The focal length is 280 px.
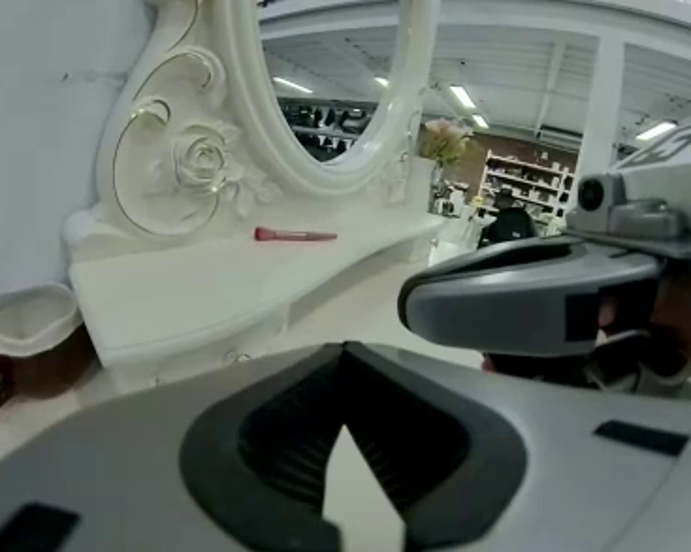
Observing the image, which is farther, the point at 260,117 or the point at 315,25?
the point at 315,25

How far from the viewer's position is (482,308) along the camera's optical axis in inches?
3.51

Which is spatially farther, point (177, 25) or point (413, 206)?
point (413, 206)

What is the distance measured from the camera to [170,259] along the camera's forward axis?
253mm

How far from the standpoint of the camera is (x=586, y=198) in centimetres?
12.6

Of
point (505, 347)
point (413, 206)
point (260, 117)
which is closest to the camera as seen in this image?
point (505, 347)

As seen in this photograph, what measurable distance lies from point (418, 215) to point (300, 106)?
3.71 metres

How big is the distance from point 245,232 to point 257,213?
29 millimetres

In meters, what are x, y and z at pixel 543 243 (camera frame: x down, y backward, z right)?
(-0.013, -0.139, 0.109)

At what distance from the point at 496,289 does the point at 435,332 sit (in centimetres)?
2.5

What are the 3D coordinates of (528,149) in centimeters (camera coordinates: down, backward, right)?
(-191.2, -384.7, 301.7)

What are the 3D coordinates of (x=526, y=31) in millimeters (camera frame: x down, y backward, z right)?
(-2063, -1667, 1670)

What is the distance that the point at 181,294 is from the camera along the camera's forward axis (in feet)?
0.69

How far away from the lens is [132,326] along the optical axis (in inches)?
6.42

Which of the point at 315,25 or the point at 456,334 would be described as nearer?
the point at 456,334

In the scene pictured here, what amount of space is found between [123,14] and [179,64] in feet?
0.26

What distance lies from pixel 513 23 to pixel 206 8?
2.88 meters

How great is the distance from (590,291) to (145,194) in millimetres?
314

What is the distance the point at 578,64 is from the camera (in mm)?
2015

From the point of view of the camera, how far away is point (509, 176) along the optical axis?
4.07m

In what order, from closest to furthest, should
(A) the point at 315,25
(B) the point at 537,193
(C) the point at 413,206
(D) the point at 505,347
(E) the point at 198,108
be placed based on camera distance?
(D) the point at 505,347 < (E) the point at 198,108 < (C) the point at 413,206 < (A) the point at 315,25 < (B) the point at 537,193

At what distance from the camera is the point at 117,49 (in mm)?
156

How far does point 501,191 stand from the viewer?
4.18 meters
